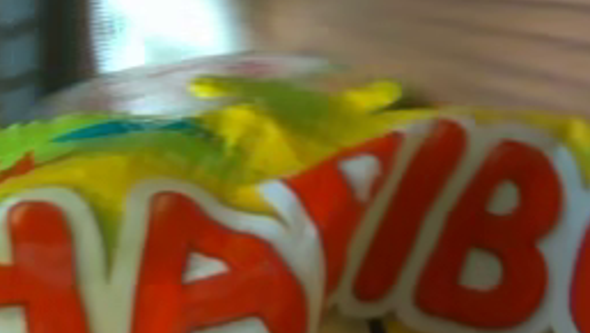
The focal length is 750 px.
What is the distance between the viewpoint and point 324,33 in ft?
0.773

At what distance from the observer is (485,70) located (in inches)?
7.11

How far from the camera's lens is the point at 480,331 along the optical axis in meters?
0.094

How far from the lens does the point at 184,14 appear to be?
30.1 cm

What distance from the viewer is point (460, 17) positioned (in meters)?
0.187

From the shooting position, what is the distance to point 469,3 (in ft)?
0.604
